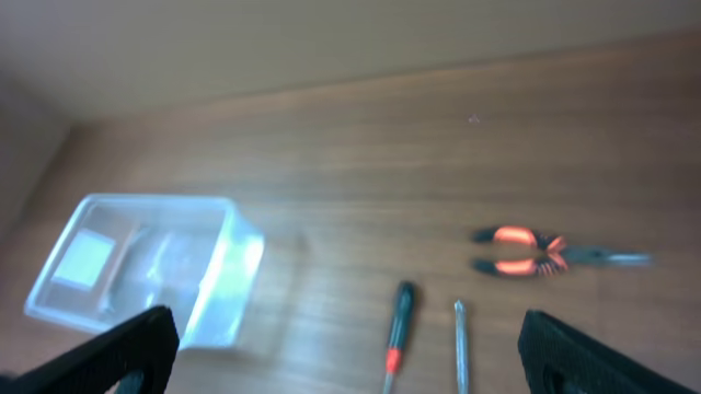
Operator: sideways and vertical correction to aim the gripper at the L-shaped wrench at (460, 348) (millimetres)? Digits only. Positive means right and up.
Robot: 118, -232
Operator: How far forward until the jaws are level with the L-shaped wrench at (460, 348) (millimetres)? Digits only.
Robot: 202
